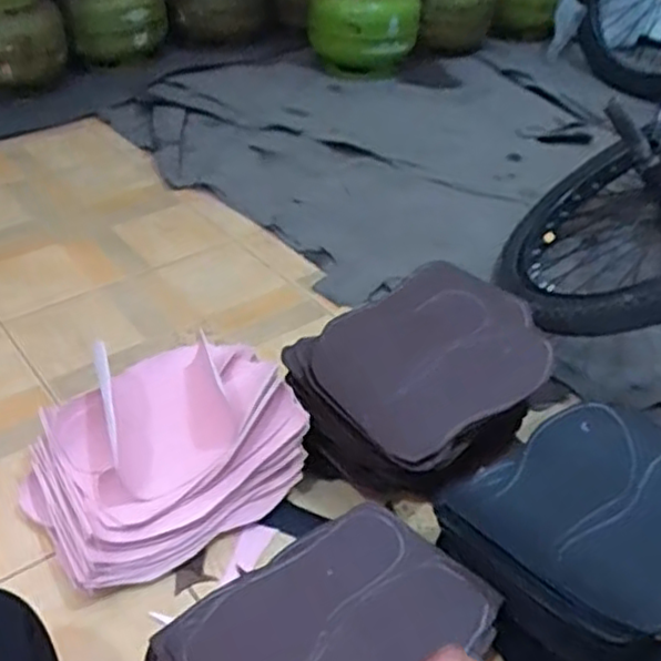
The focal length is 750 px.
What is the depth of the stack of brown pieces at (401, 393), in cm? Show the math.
Endpoints: (310, 447), (532, 315)
Real size ~ 29.4 cm
Size in pixels = sqrt((532 - 310)**2 + (447 - 315)**2) = 258 px
Distance from the camera = focal length * real size / size in pixels = 750 * 29.4 / 258 = 85.5 cm
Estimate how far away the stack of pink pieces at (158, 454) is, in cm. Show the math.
Endpoints: (41, 528), (289, 386)
Real size ~ 30.7 cm
Size in pixels = sqrt((289 - 41)**2 + (528 - 386)**2) = 286 px
Distance from the camera = focal length * real size / size in pixels = 750 * 30.7 / 286 = 80.5 cm
